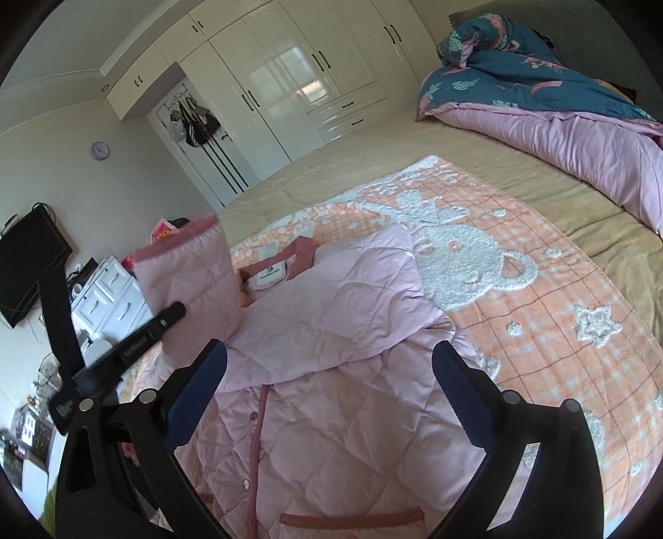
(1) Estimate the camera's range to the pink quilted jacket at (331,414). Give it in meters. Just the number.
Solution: 0.247
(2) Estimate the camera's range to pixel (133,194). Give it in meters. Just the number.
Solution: 1.961
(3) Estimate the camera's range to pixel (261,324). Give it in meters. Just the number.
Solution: 0.380
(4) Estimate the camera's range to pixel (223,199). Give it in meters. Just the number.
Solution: 3.258
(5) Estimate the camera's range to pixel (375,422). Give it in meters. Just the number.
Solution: 0.215
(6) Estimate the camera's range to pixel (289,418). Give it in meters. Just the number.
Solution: 0.266
